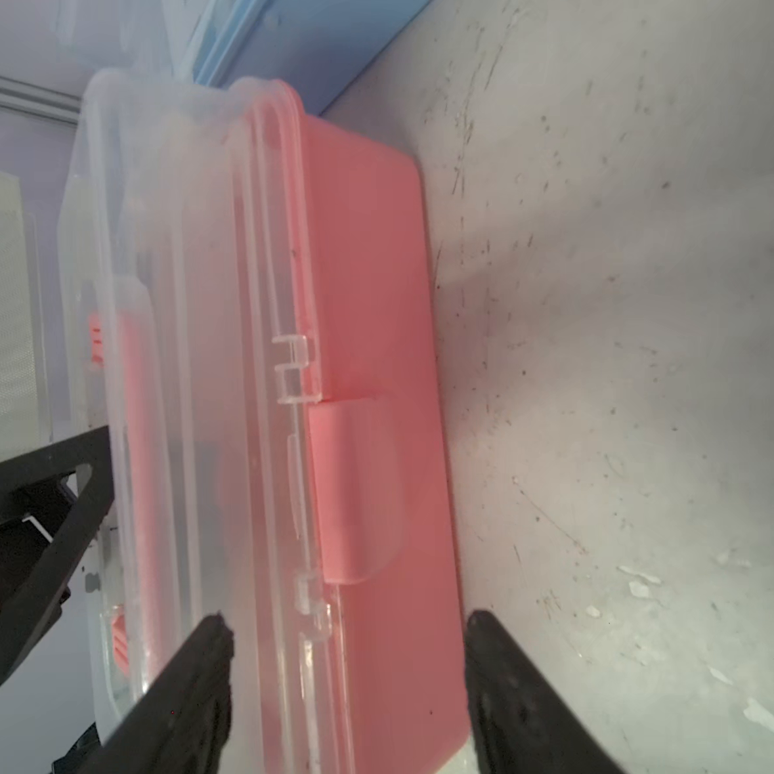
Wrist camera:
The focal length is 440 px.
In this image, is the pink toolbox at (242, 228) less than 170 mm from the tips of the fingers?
yes
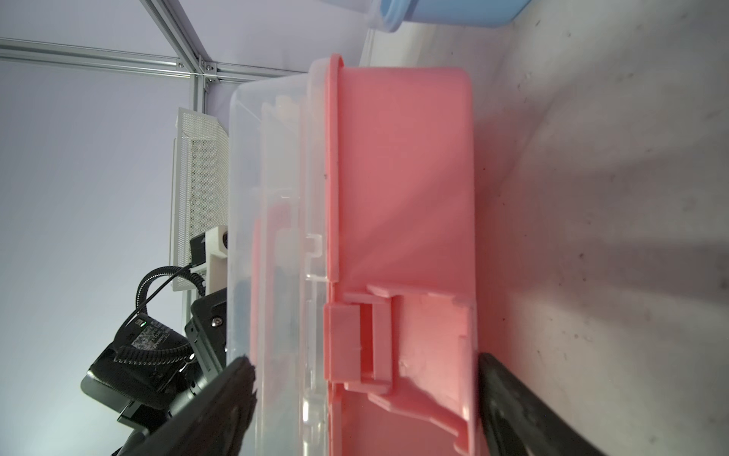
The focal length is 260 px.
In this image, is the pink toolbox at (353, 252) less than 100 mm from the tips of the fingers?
yes
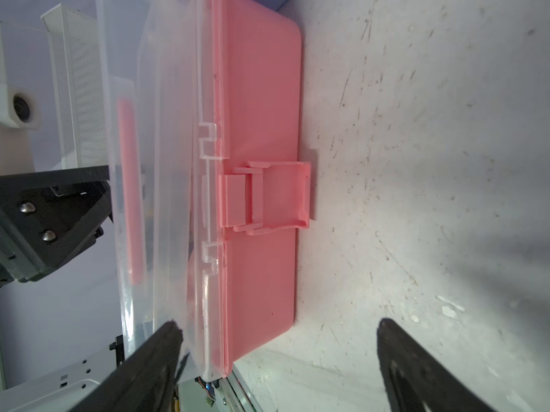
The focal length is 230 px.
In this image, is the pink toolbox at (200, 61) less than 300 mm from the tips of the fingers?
yes
